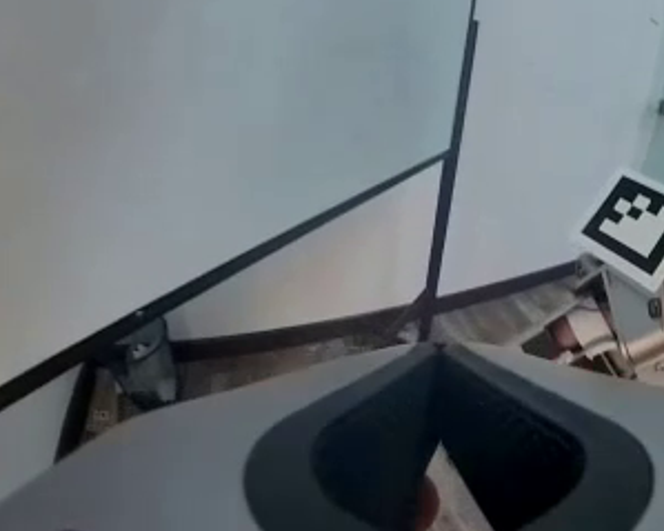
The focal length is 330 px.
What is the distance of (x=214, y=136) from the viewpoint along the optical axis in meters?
0.308

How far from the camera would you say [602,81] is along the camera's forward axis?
3.021 ft

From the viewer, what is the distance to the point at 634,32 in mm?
792

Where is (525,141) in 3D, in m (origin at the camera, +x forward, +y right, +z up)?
(1.038, 0.705, 0.449)

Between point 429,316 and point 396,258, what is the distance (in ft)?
0.825

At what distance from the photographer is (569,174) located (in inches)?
45.76

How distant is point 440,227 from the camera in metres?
0.897

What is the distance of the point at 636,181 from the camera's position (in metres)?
0.144

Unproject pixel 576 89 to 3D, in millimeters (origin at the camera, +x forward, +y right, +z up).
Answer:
(932, 921, 660)

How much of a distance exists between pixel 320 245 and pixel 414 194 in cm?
35.2

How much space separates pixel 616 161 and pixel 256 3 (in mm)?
1713

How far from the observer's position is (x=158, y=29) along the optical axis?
0.736ft

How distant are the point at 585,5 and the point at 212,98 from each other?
1341 millimetres

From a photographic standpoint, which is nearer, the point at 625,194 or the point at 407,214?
the point at 625,194

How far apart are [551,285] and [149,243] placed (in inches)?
68.85

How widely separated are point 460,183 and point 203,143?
0.989 meters

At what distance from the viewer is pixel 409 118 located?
54.8cm

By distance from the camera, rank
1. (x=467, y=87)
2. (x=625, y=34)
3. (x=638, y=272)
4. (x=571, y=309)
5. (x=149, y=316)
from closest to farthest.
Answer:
1. (x=638, y=272)
2. (x=571, y=309)
3. (x=149, y=316)
4. (x=467, y=87)
5. (x=625, y=34)

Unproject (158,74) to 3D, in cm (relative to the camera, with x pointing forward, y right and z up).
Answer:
(24.4, -14.8, 14.0)

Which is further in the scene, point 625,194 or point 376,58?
point 376,58

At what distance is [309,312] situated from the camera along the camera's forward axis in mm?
1291

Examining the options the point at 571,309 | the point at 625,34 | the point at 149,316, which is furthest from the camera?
the point at 625,34

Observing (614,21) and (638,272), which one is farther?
(614,21)
